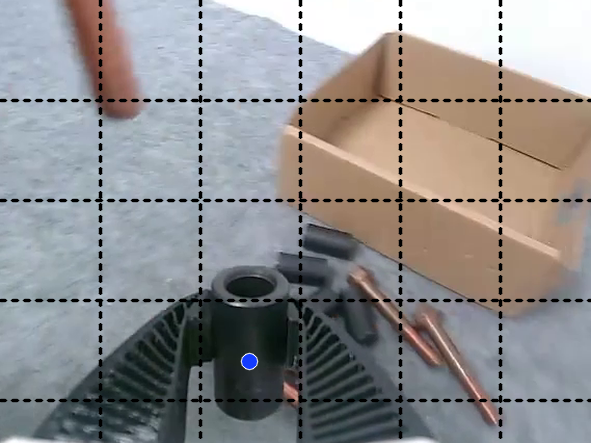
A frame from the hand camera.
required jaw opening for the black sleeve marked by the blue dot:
20 millimeters.
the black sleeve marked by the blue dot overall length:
44 millimeters.
